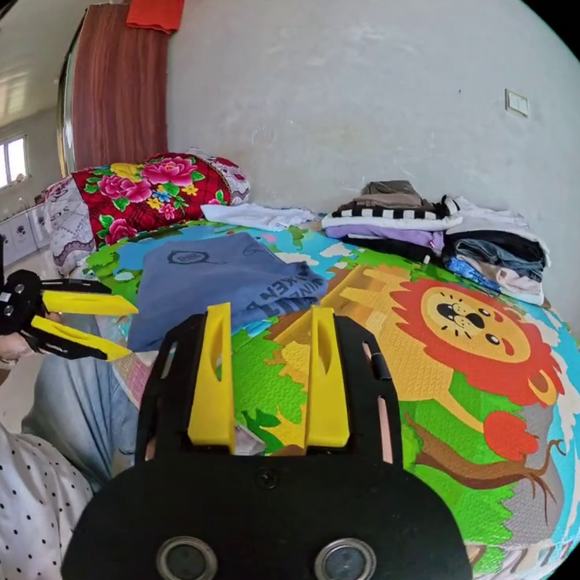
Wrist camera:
What's the depth to point (314, 230)? Report lengths in cm.
Answer:
78.6 cm.
I need to know which is nearer the camera, point (393, 144) or point (160, 483).
Answer:
Point (160, 483).
Which is at a greater distance from the camera, point (315, 389) or point (259, 127)?
Answer:
Point (259, 127).
What is the depth value of point (100, 227)? Report lengths in cm.
Answer:
53.8 cm.
What's the camera's distance to point (260, 141)? Report lengths in cm.
Answer:
99.5 cm.
Measure point (260, 141) to point (100, 227), straight line. Report lengths in cm.
Answer:
84.9 cm.
